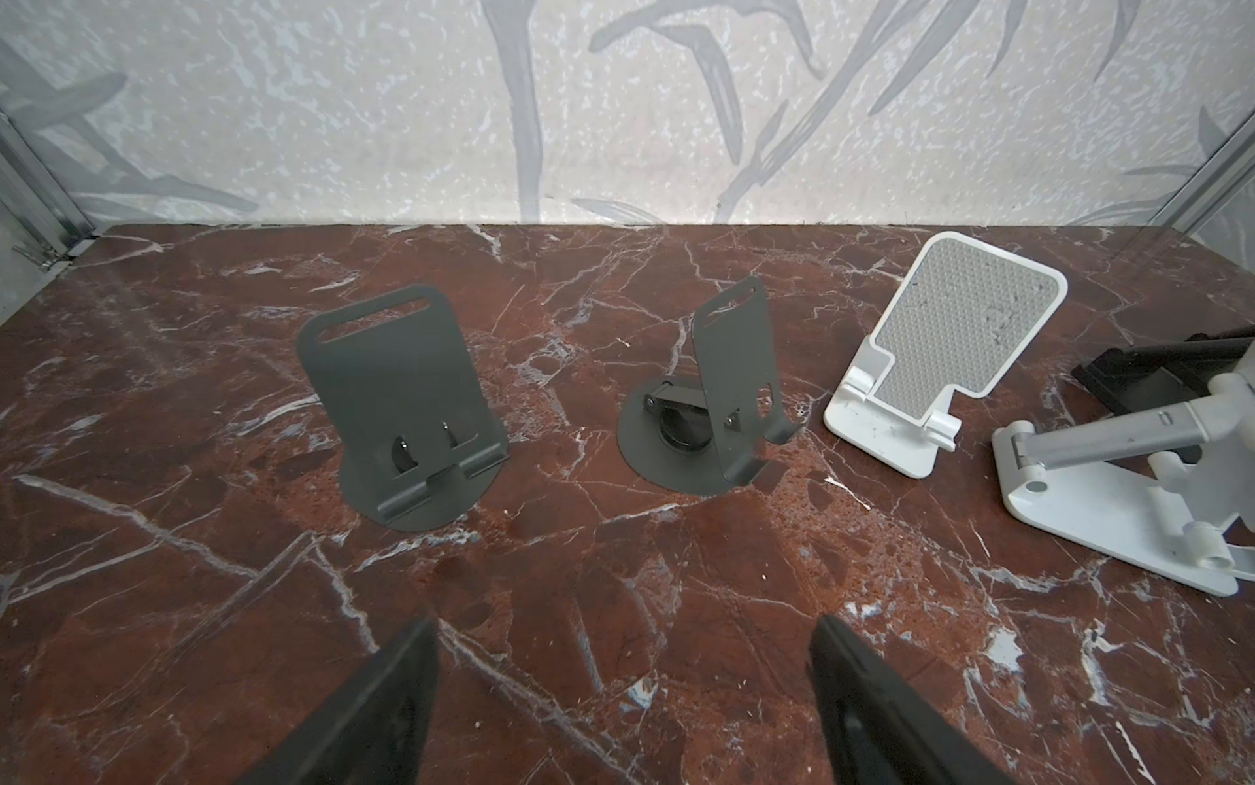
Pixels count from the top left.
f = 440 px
### What is the direct line distance between the black stand at [690, 423] and the grey stand at [394, 380]?
A) 328 mm
B) 1389 mm
C) 160 mm
D) 675 mm
C

### The black stand at [690, 423] is how far from the camera?
A) 265 mm
B) 139 mm
A

### Sanity check: how long is the grey stand at [394, 380] really?
A) 170 mm
B) 110 mm
B

### How far off is the grey stand at [394, 380] from whoever took this picture?
A) 52 mm
B) 344 mm
C) 97 mm
D) 183 mm
D

